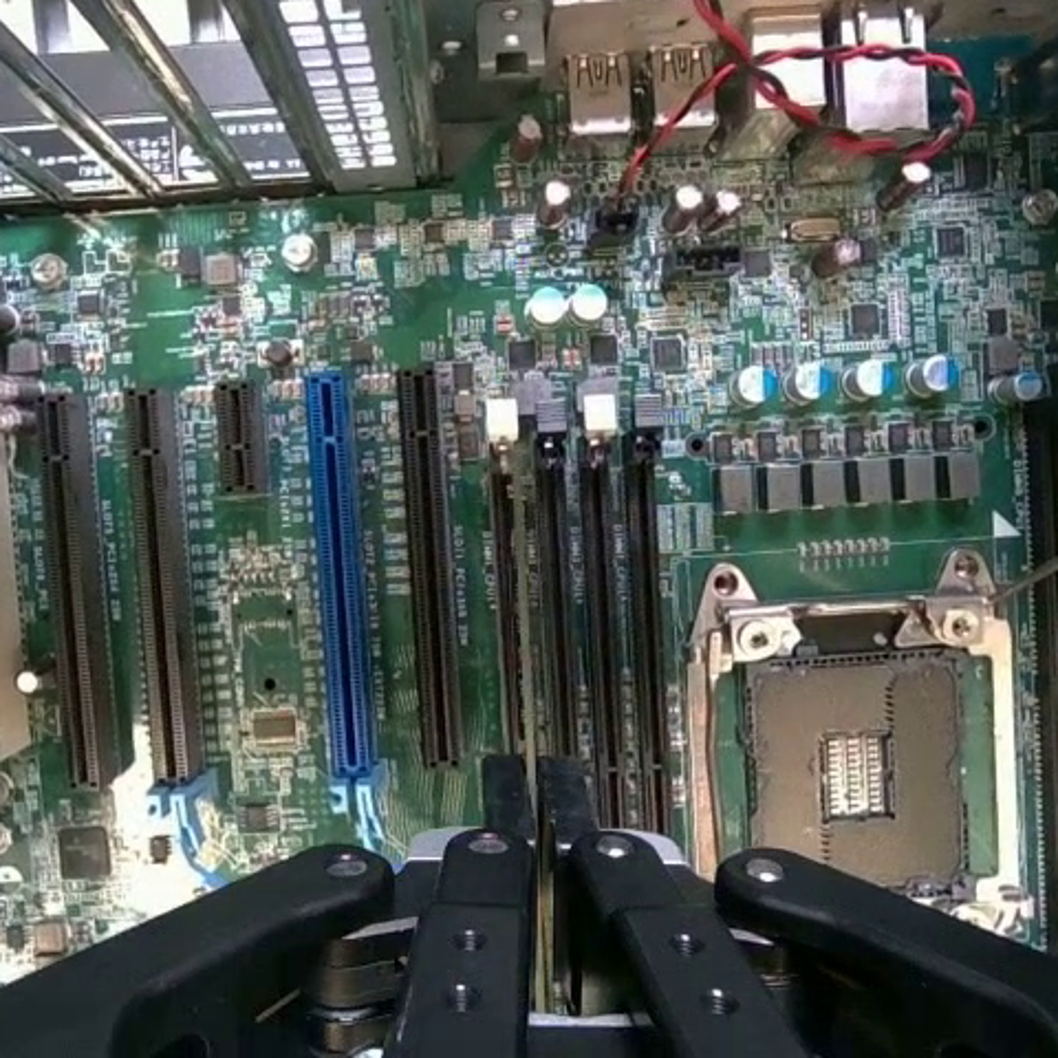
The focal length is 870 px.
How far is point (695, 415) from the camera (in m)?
0.202
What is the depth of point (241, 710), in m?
0.206
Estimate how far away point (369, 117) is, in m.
0.164
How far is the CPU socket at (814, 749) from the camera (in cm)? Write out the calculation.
True span ≈ 7.7 cm
Opposite edges: (690, 756), (1016, 739)
Span in pixels = √((1016 − 690)² + (756 − 739)²) = 326 px
Depth = focal length × true span / span in pixels = 870 × 7.7 / 326 = 20.5 cm
